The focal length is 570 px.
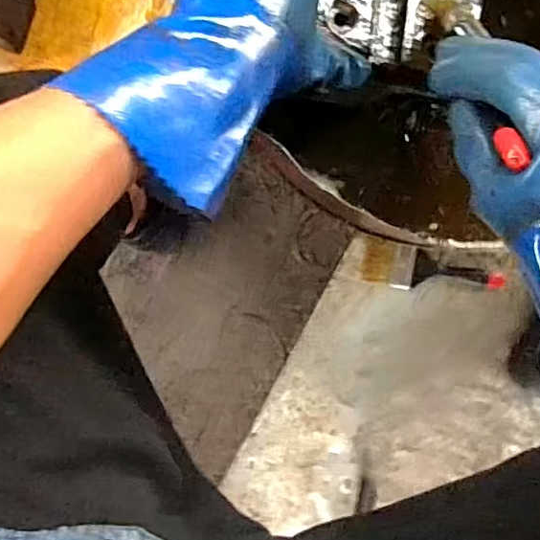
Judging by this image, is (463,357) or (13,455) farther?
(463,357)

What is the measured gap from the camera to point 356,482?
0.833m

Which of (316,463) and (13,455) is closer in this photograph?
(13,455)

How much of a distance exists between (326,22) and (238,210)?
441 millimetres

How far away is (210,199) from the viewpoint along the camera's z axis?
13.16 inches

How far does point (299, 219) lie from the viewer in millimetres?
809

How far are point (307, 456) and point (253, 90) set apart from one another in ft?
2.087

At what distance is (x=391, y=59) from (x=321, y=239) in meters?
0.401

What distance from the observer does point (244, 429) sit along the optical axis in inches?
33.27

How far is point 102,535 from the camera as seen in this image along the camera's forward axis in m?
0.269

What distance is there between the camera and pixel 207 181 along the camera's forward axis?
0.330 m

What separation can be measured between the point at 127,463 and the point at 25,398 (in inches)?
3.64

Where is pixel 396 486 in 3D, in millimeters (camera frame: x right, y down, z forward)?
(194, 331, 826)

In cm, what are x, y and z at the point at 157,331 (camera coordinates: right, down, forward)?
(-15.6, 9.3, 86.1)

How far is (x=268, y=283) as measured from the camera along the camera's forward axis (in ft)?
2.734

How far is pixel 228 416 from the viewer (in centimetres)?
85.5

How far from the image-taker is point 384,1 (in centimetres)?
41.9

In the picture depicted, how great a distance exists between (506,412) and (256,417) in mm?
378

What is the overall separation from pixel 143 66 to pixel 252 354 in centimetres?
57.3

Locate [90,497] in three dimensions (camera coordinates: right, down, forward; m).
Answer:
(-0.116, 0.153, 0.396)
